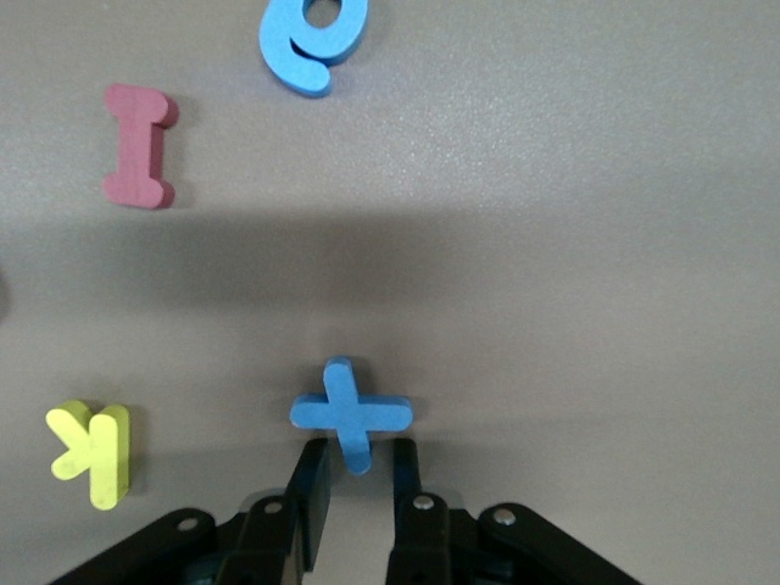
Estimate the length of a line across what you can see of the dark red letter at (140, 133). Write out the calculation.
Real size ≈ 3.2 cm
Edge pixels: (139, 207), (142, 86)
Size in the image = √((142 − 139)² + (207 − 86)²) = 121 px
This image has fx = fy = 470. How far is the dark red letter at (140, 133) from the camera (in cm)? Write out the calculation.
Depth = focal length × real size / size in the image = 470 × 3.2 / 121 = 12.4 cm
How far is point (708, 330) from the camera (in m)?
0.15
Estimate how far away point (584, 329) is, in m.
0.15
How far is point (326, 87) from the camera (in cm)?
12.6
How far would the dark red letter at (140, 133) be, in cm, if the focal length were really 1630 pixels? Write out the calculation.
Depth = focal length × real size / size in the image = 1630 × 3.2 / 121 = 43.1 cm
